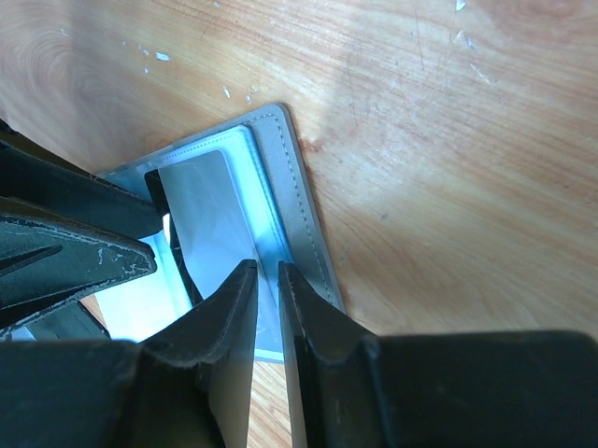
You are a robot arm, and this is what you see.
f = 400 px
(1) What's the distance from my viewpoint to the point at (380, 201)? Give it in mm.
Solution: 125 mm
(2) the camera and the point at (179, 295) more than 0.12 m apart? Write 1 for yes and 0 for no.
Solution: 1
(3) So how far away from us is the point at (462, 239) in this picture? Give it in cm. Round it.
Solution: 11 cm
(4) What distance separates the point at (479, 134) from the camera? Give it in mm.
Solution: 103 mm
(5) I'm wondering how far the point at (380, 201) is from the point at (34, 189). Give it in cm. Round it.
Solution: 15 cm
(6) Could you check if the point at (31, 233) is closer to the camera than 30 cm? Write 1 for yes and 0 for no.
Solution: 1
